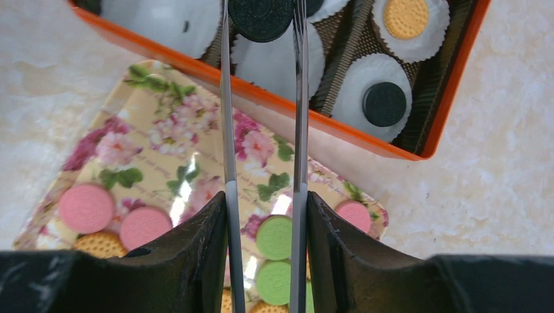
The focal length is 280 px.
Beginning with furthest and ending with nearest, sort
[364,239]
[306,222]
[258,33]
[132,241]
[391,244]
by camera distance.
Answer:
[391,244] > [132,241] > [258,33] > [306,222] > [364,239]

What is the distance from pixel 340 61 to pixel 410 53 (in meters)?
0.094

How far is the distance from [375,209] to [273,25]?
21.4 centimetres

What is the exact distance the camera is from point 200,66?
21.6cm

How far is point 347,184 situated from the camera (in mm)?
289

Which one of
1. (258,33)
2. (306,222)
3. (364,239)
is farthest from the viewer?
(258,33)

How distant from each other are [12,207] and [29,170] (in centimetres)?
3.5

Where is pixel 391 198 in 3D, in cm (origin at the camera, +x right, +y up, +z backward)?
(13.0, -4.6, -31.9)

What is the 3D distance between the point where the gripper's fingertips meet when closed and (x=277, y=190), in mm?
138

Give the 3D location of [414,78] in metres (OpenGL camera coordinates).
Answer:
(0.148, 0.086, -0.304)

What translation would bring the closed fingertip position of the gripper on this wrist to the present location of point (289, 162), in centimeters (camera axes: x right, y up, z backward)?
(1.7, 1.7, -13.8)

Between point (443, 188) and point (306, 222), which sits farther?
point (443, 188)

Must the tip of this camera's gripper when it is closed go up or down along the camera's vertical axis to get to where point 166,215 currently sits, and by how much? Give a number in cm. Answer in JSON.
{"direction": "down", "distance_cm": 3.3}

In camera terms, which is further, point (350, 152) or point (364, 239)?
point (350, 152)

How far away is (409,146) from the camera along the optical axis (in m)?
0.282

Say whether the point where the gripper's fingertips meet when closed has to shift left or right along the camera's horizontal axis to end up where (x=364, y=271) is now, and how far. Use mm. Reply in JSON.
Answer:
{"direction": "right", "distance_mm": 18}

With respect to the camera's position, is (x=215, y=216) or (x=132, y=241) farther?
(x=132, y=241)

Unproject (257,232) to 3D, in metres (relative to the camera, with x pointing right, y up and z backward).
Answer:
(-0.019, -0.074, -0.281)

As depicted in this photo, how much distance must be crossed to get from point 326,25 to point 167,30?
15.1cm

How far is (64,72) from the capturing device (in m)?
0.243

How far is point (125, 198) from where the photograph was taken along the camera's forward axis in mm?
257

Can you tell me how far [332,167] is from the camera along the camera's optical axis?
0.302 metres

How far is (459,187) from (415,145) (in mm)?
114

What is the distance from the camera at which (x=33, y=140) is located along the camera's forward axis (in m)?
0.242

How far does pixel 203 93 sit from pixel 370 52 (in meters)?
0.178

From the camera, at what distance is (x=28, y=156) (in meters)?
0.242

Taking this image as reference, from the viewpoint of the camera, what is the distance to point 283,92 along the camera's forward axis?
27.6 cm
